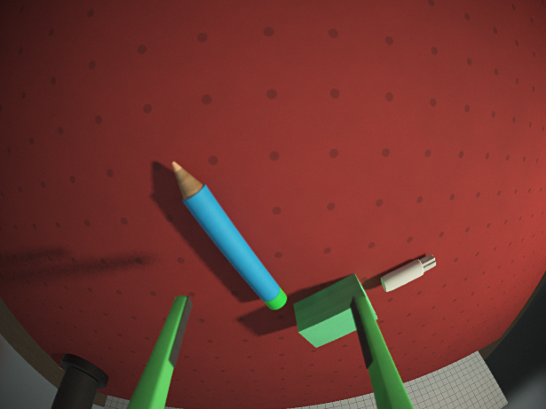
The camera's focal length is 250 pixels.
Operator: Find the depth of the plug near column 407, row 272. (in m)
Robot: 0.191 m
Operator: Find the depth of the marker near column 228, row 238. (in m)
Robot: 0.154 m
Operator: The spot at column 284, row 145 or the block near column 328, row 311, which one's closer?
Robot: the spot at column 284, row 145
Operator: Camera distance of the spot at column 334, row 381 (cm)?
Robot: 30.6 cm
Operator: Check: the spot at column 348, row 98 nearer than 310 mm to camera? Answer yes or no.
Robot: yes
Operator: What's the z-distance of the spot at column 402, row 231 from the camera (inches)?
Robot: 7.3 in
